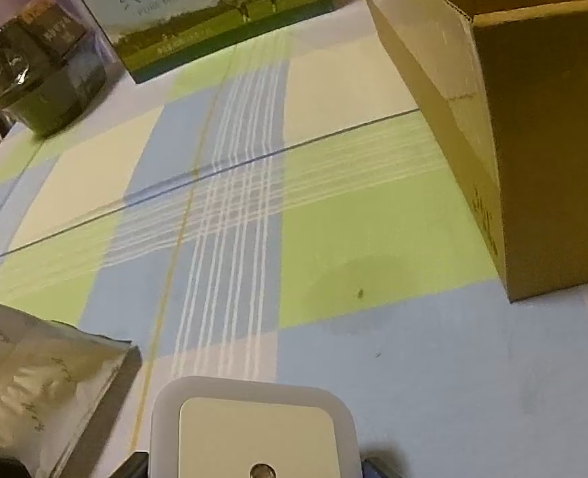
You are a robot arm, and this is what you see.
(1) Report the depth value at the surface at (x=496, y=382). Report lengths in cm. Just the number.
Solution: 19.0
(2) Report the depth value at the surface at (x=112, y=439). Report lengths in cm. Just the number.
Solution: 23.5
(3) Report the depth value at the surface at (x=148, y=151). Report lengths in cm. Just the number.
Solution: 46.3
(4) Report the depth value at the surface at (x=457, y=279). Report lengths in cm. Just the number.
Solution: 23.5
(5) Report the depth value at the surface at (x=336, y=279). Report lengths in cm. Just the number.
Solution: 26.3
(6) Report the depth value at the surface at (x=61, y=61). Report lengths in cm. Just the number.
Solution: 58.6
(7) How far back from the lens is the surface at (x=155, y=294) (cm)? Just the number.
Solution: 30.8
(8) distance the surface at (x=155, y=294) and the surface at (x=148, y=151)
Report lengths in cm. Just the number.
Solution: 20.2
